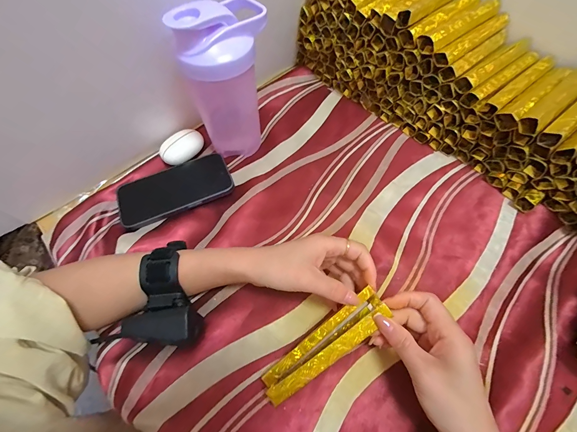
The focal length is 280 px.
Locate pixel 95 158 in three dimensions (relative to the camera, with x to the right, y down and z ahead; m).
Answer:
(-0.250, -0.074, 0.365)

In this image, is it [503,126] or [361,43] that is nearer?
[503,126]

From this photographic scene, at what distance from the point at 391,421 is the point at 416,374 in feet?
0.228

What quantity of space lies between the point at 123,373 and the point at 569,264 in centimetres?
50.1

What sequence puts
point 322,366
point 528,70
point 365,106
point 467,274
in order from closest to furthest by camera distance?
point 322,366, point 467,274, point 528,70, point 365,106

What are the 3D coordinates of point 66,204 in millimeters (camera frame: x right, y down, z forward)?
(-295, -16, 375)

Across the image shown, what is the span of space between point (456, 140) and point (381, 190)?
0.122 meters

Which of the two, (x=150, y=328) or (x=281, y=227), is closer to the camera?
(x=150, y=328)

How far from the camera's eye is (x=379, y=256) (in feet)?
1.081

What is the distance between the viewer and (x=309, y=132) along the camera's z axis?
0.434 metres

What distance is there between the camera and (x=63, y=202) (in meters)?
0.371

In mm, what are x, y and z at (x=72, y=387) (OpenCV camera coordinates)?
(-189, 150, 248)

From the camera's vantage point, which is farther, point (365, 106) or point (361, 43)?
point (365, 106)

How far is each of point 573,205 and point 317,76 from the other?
0.401m

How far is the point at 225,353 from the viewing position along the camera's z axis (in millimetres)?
284

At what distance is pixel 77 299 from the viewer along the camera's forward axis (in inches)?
10.16

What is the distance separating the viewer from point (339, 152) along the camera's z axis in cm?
41.4

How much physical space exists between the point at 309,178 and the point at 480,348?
0.270m

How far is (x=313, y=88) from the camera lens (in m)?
0.483

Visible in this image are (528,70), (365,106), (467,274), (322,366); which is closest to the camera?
(322,366)

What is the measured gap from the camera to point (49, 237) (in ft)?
1.137

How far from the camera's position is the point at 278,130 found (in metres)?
0.433

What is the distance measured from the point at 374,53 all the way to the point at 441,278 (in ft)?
1.010
